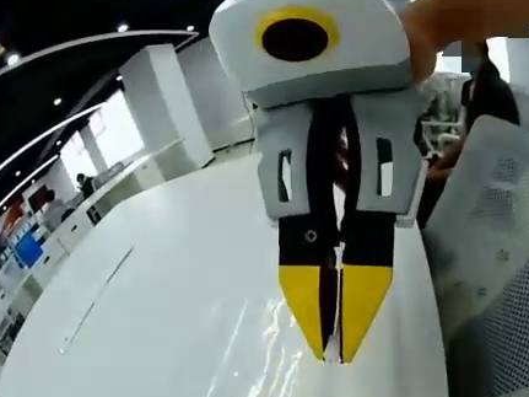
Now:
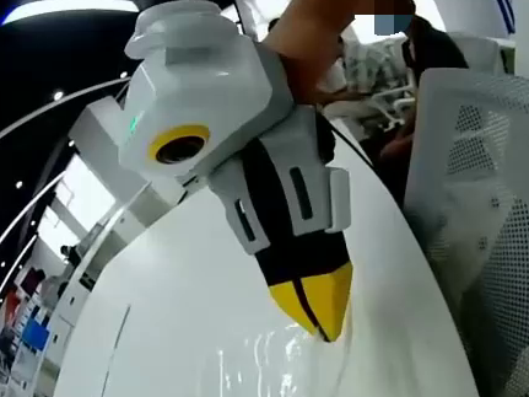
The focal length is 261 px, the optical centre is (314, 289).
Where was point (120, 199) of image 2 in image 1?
[149, 147]
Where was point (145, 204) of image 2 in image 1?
[170, 159]
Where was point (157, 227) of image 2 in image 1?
[178, 183]
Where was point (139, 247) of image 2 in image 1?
[155, 196]
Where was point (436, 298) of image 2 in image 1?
[429, 326]
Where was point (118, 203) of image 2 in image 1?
[146, 149]
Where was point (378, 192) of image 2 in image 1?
hidden
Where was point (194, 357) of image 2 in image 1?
[184, 315]
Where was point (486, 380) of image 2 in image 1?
out of view
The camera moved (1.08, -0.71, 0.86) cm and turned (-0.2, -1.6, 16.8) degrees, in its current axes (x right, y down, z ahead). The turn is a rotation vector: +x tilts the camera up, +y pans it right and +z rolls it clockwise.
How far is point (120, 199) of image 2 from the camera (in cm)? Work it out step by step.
In image 1: (149, 147)
Lens distortion: too large to triangulate
Depth ≈ 368.9 cm
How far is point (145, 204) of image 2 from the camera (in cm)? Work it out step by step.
In image 1: (170, 159)
Lens distortion: too large to triangulate
Depth ≈ 327.6 cm
